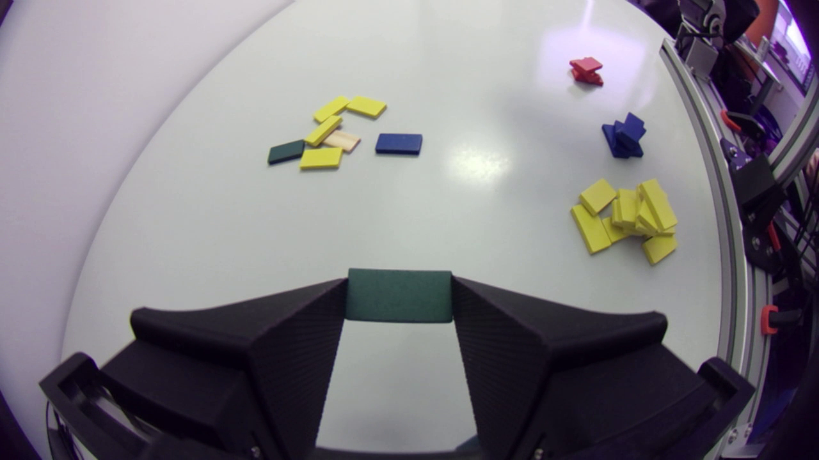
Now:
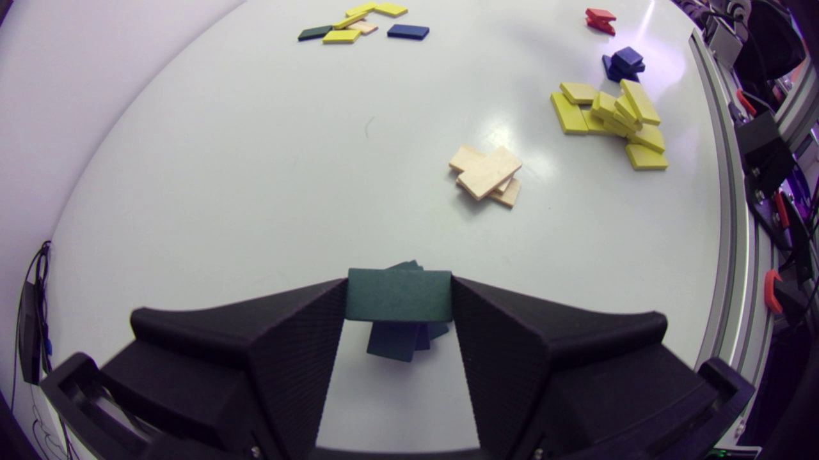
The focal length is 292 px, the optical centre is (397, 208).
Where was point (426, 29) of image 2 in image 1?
[419, 138]
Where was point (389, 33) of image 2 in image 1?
[377, 150]
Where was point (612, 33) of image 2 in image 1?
[600, 83]
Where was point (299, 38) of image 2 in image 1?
[270, 161]
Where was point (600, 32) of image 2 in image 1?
[589, 85]
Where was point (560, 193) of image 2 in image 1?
hidden
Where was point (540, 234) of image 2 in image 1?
hidden
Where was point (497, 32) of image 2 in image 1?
[494, 123]
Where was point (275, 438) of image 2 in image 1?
on the gripper
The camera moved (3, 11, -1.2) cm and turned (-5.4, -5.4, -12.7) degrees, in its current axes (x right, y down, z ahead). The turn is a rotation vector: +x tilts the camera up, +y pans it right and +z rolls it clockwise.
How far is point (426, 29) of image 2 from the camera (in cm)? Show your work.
Same point in image 1: (419, 138)
Lens distortion: too large to triangulate
Depth by eye ≈ 26.7 cm
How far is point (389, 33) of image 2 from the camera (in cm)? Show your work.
Same point in image 1: (377, 150)
Lens distortion: too large to triangulate
Depth by eye ≈ 27.4 cm
